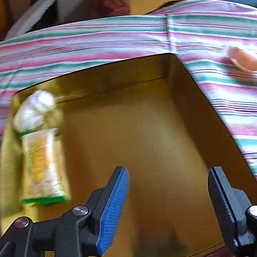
- From where this photo was taken, how far away is the gold rectangular tin near x=178, y=77?
a. 31 cm b. 45 cm
- a. 31 cm
- Work out how far the gold rectangular tin near x=178, y=77 is from point x=165, y=147.
a. 8 cm b. 6 cm c. 11 cm
- c. 11 cm
- Does the green-and-yellow snack packet near x=44, y=165 appear deeper in the image than point x=246, y=101?
a. No b. Yes
- a. No
- Has point x=133, y=153 got more than 50 cm of space between it and the camera?
a. No b. Yes
- a. No
- Work out how far point x=102, y=45 is from the camera's viewpoint.
a. 24 cm b. 43 cm
- b. 43 cm
